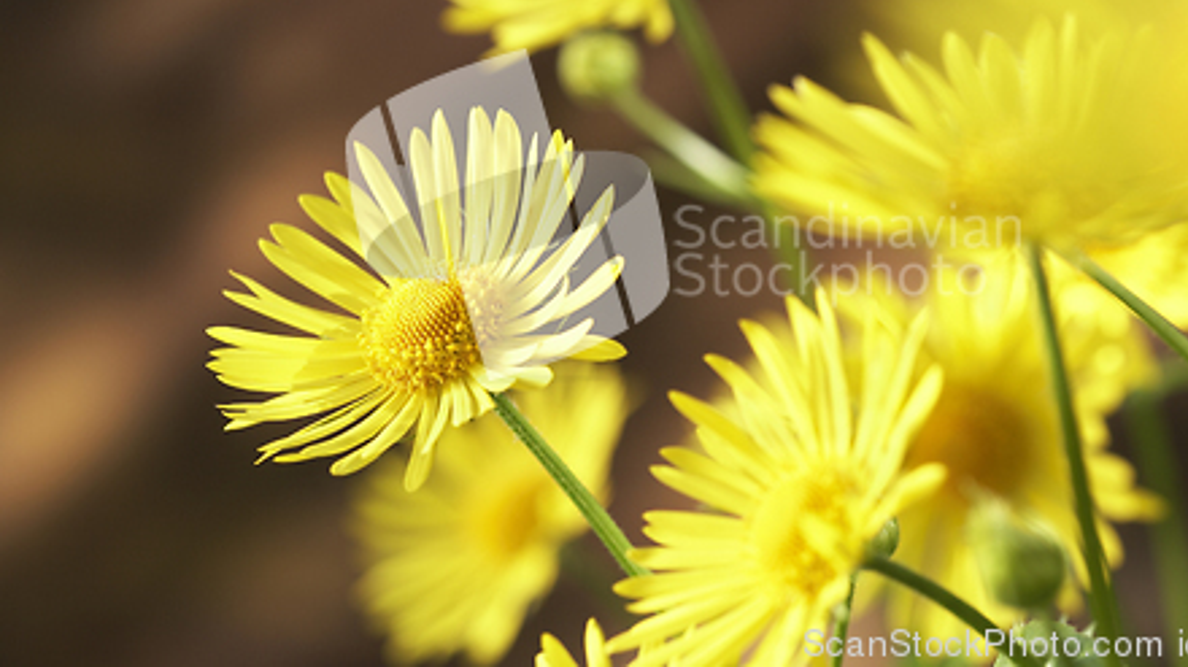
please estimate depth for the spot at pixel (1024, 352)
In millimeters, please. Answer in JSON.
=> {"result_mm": 174}
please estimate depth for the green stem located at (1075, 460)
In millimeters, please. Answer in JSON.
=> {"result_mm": 126}
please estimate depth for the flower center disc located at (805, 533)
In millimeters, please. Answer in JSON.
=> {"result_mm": 125}
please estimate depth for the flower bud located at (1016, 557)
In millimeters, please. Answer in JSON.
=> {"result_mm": 120}
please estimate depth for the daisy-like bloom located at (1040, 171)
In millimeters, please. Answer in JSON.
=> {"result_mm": 134}
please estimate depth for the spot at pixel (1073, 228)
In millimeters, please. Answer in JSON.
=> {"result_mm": 128}
